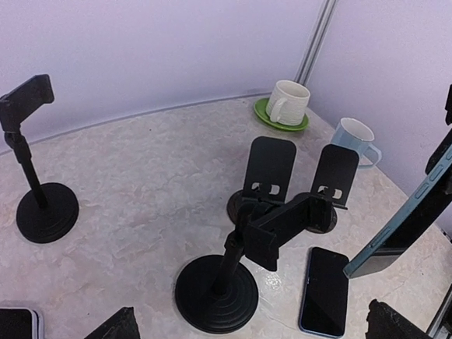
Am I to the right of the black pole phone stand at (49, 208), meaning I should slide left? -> yes
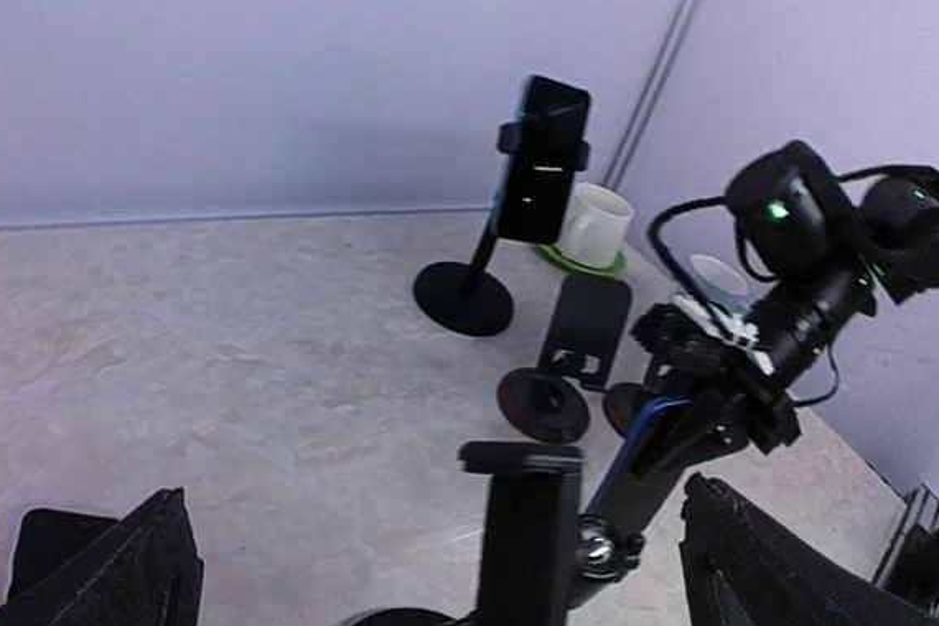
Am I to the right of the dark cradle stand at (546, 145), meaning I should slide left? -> no
